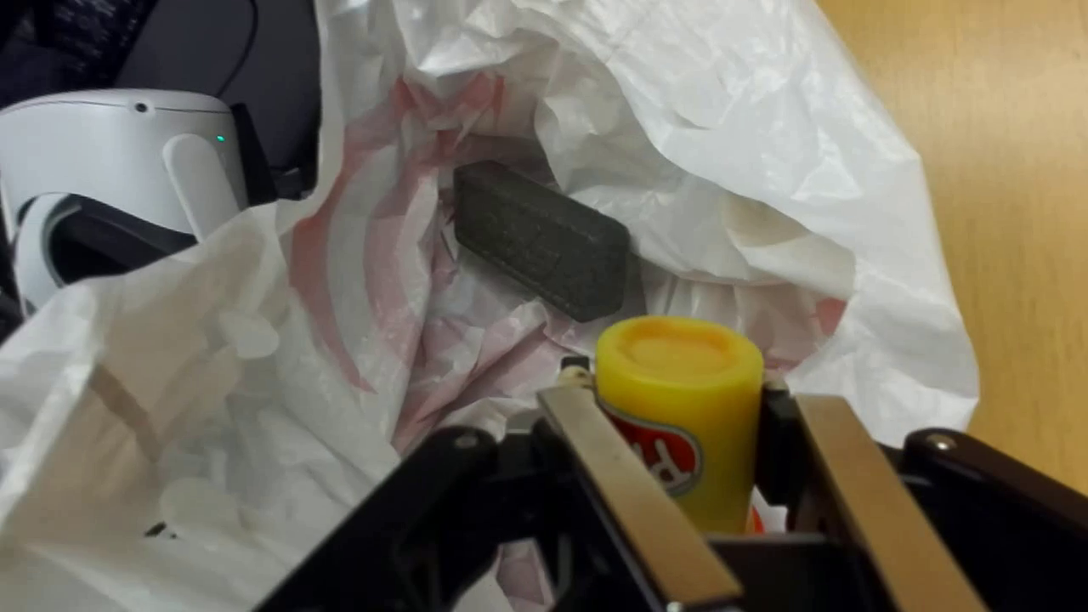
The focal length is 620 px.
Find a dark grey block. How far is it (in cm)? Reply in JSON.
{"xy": [541, 241], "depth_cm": 33.1}
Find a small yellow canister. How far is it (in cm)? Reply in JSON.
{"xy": [684, 425], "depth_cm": 13.1}
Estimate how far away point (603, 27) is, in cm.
23.9
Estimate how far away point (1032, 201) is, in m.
0.277
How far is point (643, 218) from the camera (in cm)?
30.9
